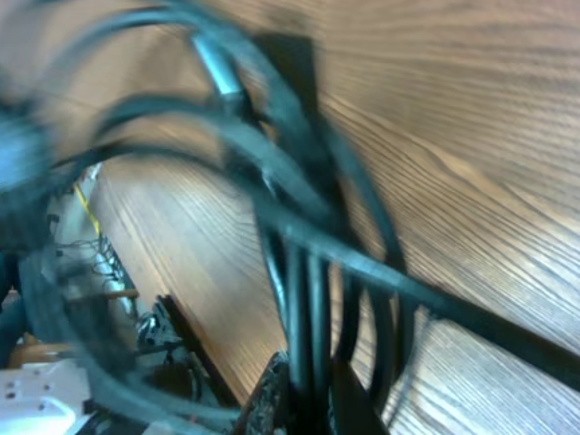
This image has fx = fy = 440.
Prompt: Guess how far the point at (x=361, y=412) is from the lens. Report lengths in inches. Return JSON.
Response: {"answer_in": 2.6}

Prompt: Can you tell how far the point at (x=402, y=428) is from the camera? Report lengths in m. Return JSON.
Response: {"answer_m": 0.363}

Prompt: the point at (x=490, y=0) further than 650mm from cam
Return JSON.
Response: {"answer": false}

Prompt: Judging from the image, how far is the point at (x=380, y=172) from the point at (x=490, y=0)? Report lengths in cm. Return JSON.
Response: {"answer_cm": 16.8}

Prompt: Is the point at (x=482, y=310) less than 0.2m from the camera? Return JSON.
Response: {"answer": false}

